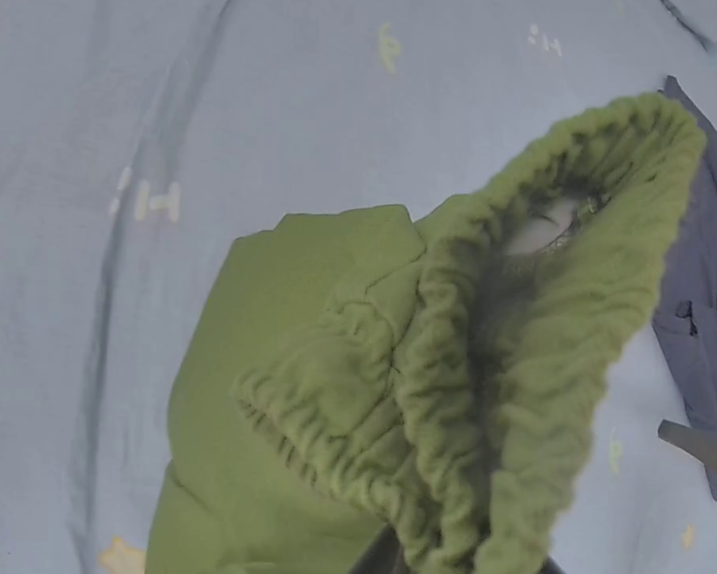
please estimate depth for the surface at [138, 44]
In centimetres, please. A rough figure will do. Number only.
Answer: 28
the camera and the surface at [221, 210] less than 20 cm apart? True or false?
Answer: False.
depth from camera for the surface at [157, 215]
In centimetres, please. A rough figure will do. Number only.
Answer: 28
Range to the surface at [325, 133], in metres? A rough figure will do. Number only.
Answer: 0.32
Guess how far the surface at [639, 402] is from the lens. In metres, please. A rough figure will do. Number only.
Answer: 0.37
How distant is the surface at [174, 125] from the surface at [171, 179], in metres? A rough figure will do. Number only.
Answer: 0.04
